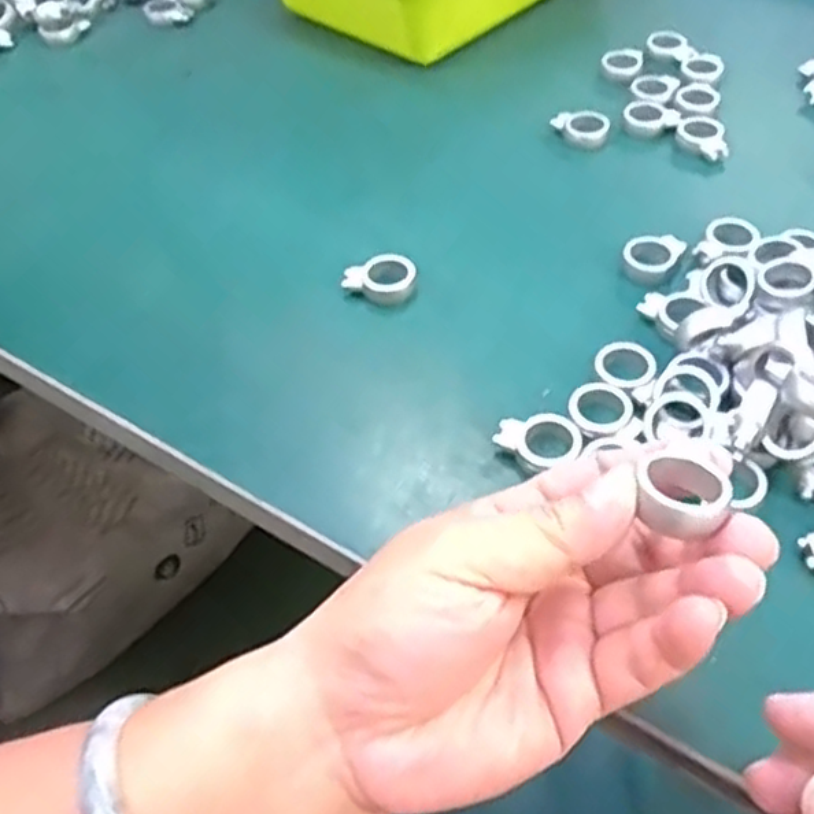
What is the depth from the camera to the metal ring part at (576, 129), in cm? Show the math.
Opposite edges: (549, 122), (608, 134)
True size across the line of sight ~ 3.5 cm
Size in the image = sqrt((608 - 549)**2 + (134 - 122)**2) = 60 px
Focal length ~ 900 px
Distance from the camera = focal length * true size / size in the image = 900 * 3.5 / 60 = 52.5 cm
